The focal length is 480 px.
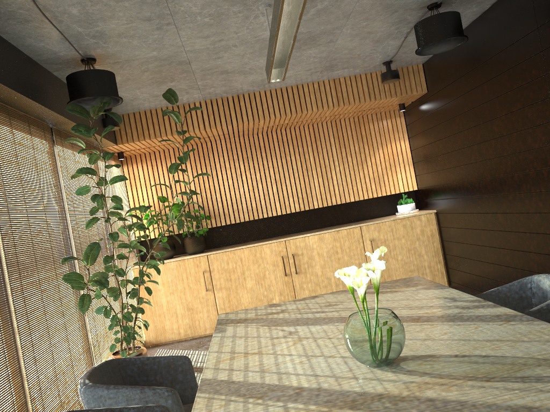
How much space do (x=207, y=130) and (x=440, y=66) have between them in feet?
11.2

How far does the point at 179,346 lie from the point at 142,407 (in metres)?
4.73

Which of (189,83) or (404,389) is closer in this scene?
(404,389)

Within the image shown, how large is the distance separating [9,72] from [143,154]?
4.17m

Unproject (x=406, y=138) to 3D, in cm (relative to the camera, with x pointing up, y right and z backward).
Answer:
(118, 227, -824)

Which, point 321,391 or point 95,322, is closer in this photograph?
point 321,391

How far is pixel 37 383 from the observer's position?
3838mm

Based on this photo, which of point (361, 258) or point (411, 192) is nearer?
point (361, 258)

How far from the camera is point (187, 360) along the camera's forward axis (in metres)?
3.43

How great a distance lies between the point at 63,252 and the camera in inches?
191

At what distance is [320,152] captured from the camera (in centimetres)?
815

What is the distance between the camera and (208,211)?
802 centimetres

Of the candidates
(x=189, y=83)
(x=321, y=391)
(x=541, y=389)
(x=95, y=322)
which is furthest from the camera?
(x=189, y=83)

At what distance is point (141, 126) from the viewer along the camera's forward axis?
270 inches

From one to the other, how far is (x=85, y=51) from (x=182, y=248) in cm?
438

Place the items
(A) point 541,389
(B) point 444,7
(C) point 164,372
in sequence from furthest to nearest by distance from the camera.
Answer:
(B) point 444,7 → (C) point 164,372 → (A) point 541,389

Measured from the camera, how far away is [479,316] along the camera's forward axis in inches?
109

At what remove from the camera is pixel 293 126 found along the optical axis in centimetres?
798

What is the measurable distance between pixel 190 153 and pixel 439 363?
254 inches

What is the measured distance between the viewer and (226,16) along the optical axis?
13.7 ft

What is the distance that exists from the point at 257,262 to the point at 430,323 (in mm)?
4821

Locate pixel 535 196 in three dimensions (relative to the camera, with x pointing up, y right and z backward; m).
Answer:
(0.10, 2.72, -4.97)

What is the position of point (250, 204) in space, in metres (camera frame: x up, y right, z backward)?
(0.02, -0.42, -8.07)
